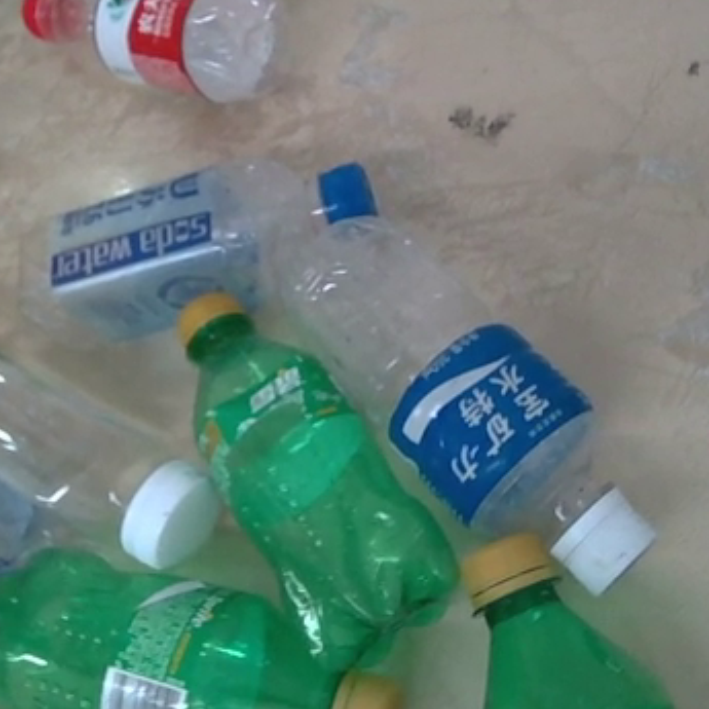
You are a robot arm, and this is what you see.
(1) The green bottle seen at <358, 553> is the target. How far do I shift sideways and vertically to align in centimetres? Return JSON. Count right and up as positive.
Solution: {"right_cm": -0.2, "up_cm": -13.7}
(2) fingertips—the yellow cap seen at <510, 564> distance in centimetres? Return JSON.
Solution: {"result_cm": 18.9}
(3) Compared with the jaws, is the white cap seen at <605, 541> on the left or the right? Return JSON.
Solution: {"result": "right"}
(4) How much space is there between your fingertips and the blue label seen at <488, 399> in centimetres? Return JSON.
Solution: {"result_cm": 18.1}
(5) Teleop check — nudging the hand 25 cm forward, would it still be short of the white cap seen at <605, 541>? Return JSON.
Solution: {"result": false}
